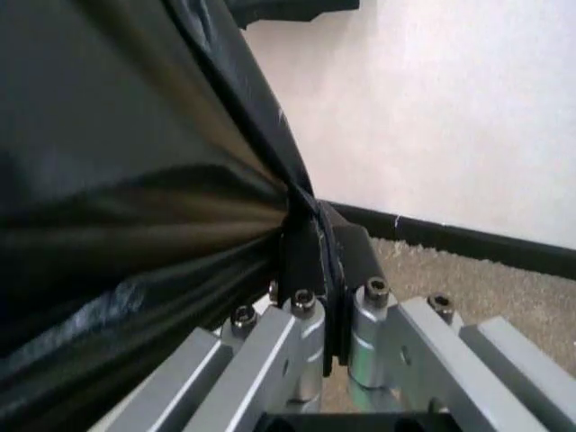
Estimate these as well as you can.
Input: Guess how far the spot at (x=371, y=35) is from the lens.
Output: 367 mm
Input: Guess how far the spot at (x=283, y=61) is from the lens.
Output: 433 mm
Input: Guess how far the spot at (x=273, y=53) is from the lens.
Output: 430 mm
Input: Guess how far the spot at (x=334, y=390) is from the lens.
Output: 416 mm
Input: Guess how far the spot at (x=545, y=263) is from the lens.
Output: 495 mm
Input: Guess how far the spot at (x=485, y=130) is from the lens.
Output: 394 mm
